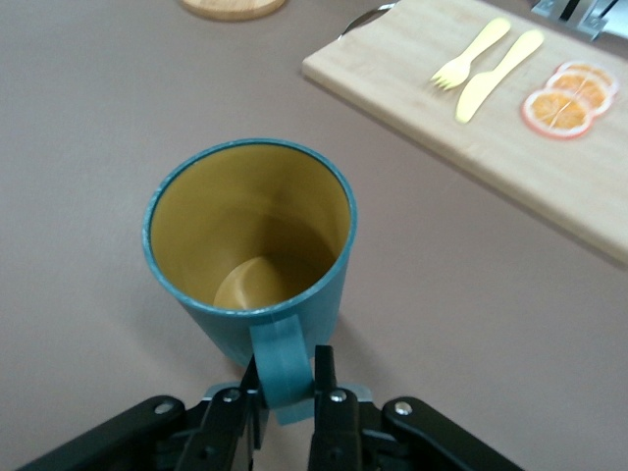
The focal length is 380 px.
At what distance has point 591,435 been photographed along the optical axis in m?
0.216

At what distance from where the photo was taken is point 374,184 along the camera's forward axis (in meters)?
0.310

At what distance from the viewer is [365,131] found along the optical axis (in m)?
0.344

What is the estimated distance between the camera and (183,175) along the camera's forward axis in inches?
6.04

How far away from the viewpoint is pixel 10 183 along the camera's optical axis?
0.297 m

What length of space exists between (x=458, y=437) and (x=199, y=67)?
0.400 meters

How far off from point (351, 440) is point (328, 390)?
3.2 centimetres

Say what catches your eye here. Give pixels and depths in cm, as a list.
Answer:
- cup [250, 246]: 21.7 cm

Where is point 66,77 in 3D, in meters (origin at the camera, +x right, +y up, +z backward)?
(-0.247, 0.160, -0.371)

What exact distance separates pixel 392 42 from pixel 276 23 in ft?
0.459

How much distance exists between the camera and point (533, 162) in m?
0.312

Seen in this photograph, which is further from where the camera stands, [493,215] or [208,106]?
[208,106]

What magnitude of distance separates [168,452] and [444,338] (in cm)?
18.5

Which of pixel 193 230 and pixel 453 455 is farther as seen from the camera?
pixel 193 230

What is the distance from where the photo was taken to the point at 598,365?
23.8cm

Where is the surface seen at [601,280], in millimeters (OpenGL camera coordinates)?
(204, -29, -271)

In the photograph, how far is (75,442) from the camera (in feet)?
0.317

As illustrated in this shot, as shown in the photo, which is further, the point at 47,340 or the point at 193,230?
the point at 47,340
